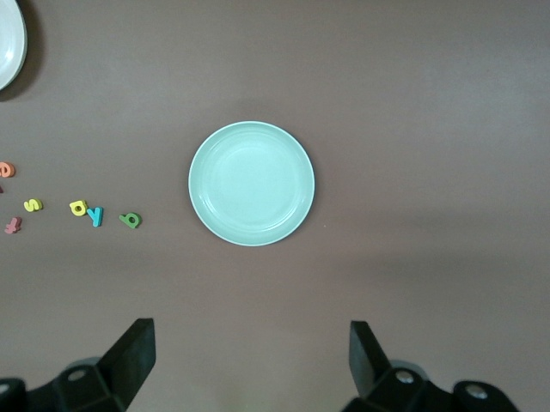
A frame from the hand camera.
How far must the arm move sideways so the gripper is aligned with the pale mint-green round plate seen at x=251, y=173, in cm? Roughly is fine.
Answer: Left: 3 cm
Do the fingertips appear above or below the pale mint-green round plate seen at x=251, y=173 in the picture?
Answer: Below
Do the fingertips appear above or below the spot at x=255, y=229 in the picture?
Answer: Below
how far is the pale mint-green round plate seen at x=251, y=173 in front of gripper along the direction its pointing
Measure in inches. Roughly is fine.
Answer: Around 15 in
